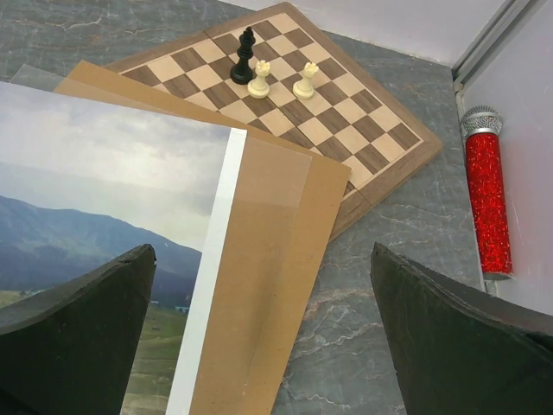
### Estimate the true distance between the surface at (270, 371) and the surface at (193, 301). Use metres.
about 0.080 metres

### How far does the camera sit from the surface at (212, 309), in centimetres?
about 29.3 centimetres

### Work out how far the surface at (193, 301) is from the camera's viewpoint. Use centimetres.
about 29.4 centimetres

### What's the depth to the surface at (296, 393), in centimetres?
about 30.0 centimetres

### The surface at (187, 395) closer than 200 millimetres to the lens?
no

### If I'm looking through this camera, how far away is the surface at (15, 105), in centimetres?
about 34.3 centimetres

